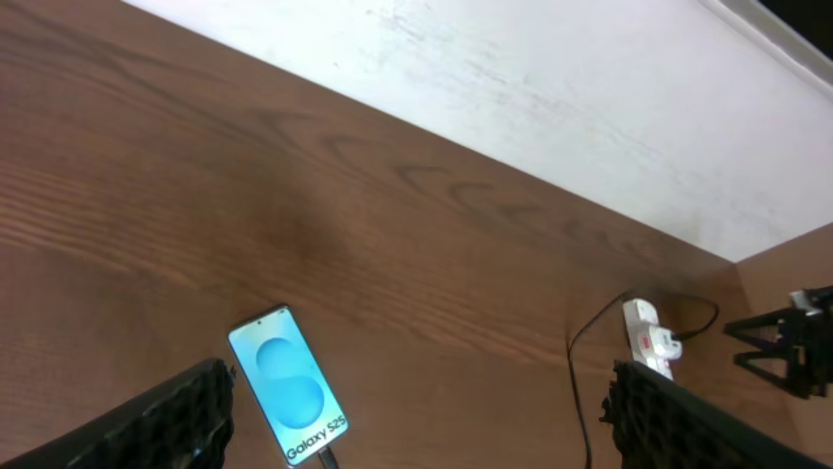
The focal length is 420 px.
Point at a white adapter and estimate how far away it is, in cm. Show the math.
Location: (655, 349)
Edges: (632, 352), (665, 329)
Span in the image = √((665 - 632)² + (352 - 329)²) = 40 px
True span ≈ 6.4 cm
Distance from the camera = focal length · true span / span in the image = 420 · 6.4 / 40 = 67.2 cm
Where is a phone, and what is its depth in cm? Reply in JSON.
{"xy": [293, 395], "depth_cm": 42.4}
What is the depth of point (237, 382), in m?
0.412
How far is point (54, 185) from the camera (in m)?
0.413
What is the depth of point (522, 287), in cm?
64.8
